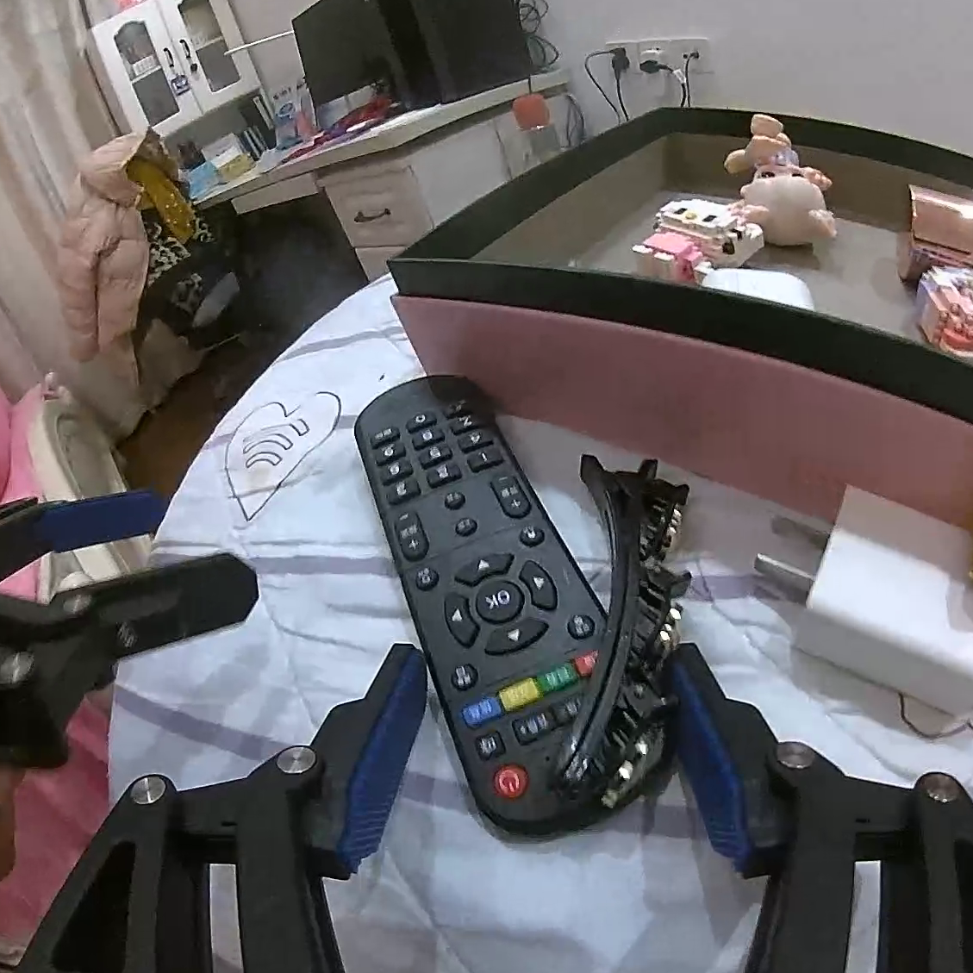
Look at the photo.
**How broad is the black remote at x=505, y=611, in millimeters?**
approx. 42 millimeters

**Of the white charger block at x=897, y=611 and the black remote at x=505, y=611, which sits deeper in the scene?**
the black remote

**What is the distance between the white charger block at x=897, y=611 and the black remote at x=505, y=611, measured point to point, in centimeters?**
approx. 9 centimeters

